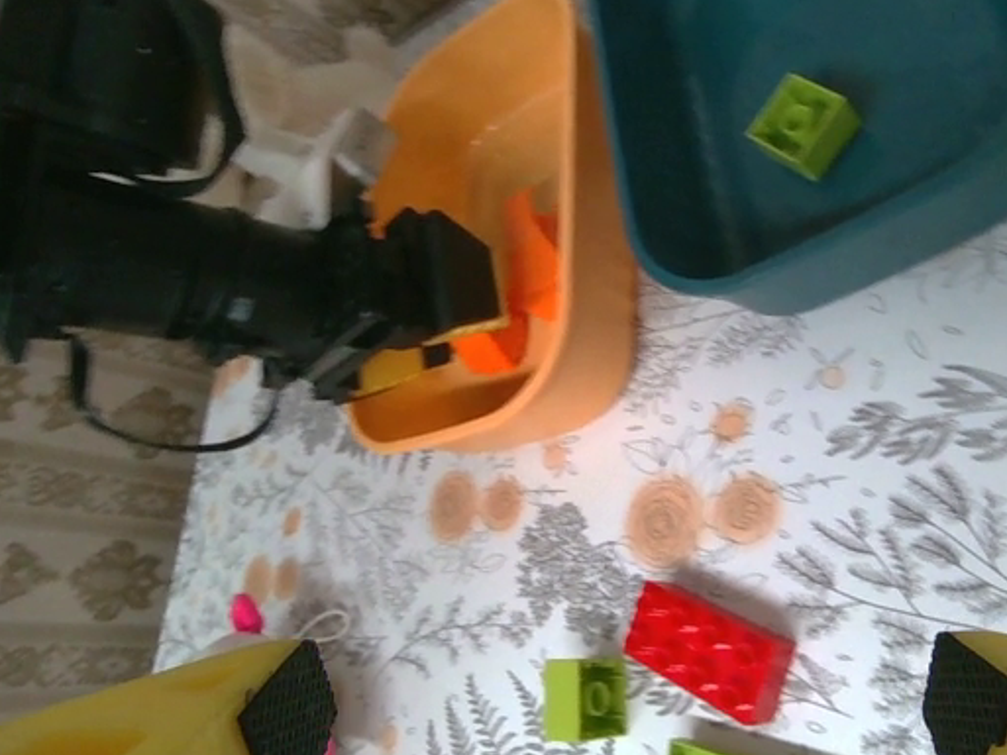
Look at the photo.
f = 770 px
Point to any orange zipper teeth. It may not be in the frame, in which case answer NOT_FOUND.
NOT_FOUND

